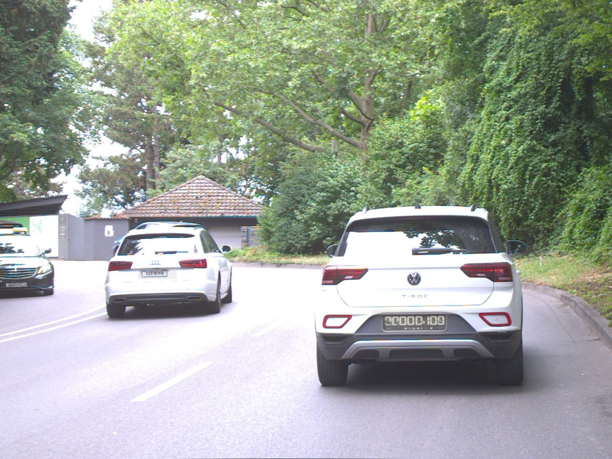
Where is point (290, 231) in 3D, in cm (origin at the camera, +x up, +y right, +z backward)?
(-8, -53, -4353)

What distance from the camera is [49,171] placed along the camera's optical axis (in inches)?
2734

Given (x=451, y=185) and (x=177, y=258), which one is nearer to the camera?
(x=177, y=258)

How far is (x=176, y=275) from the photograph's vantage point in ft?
66.0

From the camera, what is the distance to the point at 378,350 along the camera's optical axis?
10226 mm

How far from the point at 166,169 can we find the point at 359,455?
216 ft

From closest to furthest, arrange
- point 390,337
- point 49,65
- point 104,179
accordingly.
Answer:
1. point 390,337
2. point 49,65
3. point 104,179

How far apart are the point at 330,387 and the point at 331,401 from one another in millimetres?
209

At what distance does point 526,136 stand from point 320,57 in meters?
20.1

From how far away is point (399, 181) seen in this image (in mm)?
40070

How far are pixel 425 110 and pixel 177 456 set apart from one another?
32.5 meters

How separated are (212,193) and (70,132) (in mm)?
6992

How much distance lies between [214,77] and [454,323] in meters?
32.5

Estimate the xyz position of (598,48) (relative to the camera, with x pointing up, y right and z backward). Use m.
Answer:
(3.87, 6.30, -28.38)

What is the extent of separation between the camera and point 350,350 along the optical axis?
33.7 ft

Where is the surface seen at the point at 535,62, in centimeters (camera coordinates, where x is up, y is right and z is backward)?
(375, 521, -2985)

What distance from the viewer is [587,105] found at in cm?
2951

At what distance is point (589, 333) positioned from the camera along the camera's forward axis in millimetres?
15863

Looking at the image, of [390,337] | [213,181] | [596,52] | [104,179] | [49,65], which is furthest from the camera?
[104,179]

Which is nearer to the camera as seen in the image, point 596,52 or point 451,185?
point 596,52

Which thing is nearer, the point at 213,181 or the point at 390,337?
the point at 390,337

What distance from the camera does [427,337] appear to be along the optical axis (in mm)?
10180

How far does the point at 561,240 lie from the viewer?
29.4m
